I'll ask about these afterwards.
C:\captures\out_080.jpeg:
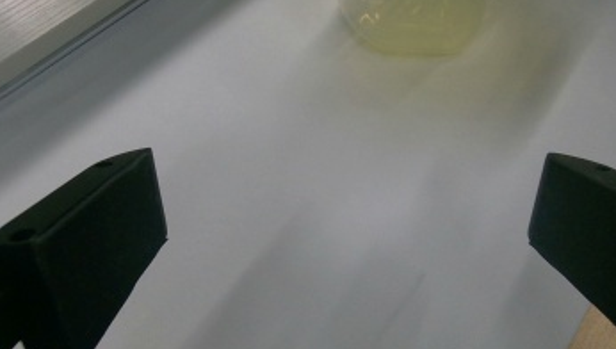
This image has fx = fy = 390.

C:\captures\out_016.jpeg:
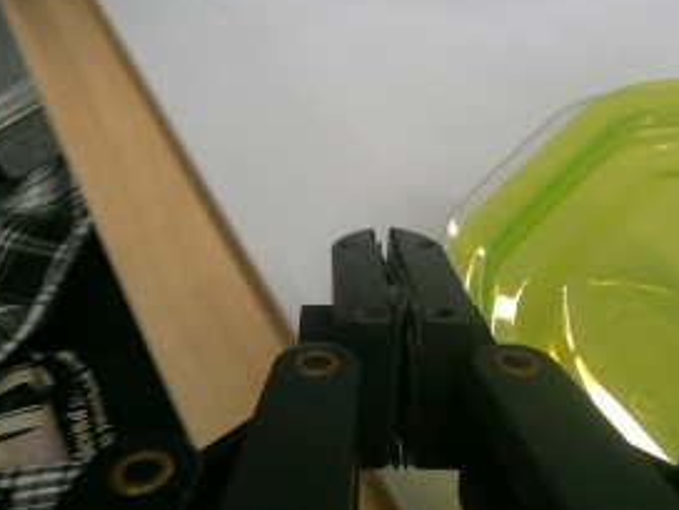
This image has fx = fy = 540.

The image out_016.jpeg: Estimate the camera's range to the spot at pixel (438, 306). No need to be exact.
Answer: 8 cm.
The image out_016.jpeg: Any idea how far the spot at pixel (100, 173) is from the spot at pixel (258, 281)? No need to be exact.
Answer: 9 cm.
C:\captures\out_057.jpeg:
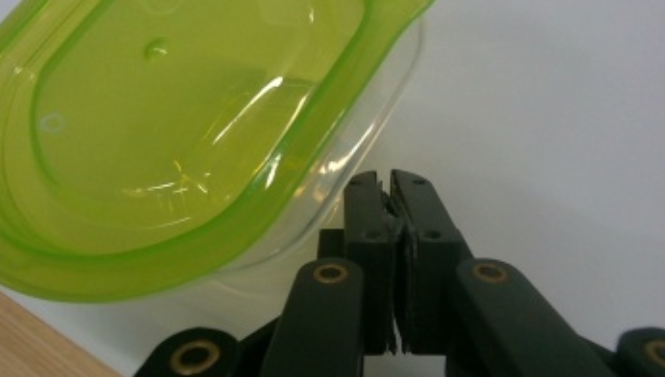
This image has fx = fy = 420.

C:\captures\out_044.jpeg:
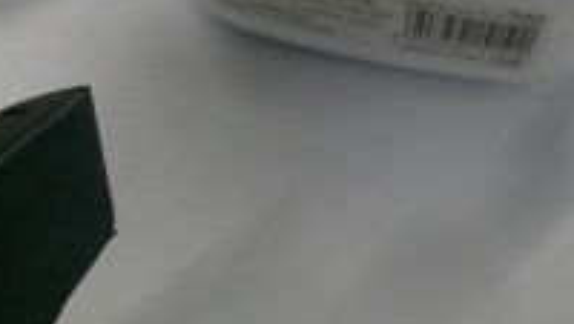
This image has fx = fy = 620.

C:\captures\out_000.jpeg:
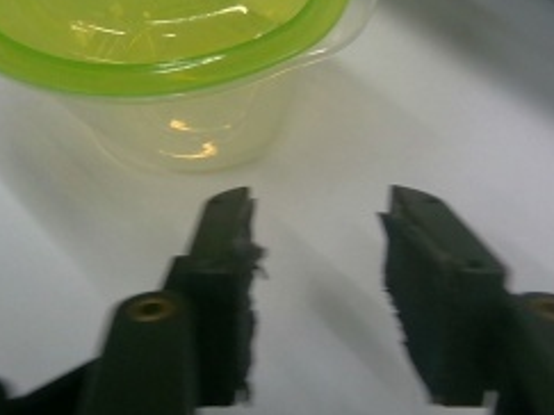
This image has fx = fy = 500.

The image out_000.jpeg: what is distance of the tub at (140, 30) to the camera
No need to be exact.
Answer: 17 cm.
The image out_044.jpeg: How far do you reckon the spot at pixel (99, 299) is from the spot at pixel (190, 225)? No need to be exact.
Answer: 2 cm.
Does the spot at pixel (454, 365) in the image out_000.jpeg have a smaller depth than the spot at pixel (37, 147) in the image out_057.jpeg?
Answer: Yes.
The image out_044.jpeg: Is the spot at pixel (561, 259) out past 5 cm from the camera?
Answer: Yes.
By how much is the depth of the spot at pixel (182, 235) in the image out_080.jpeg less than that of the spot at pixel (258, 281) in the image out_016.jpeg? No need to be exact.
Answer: 5 cm.
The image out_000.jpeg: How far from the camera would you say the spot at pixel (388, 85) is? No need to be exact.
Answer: 16 cm.
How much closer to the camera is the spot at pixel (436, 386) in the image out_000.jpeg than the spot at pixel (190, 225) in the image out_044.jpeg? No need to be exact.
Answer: 5 cm.
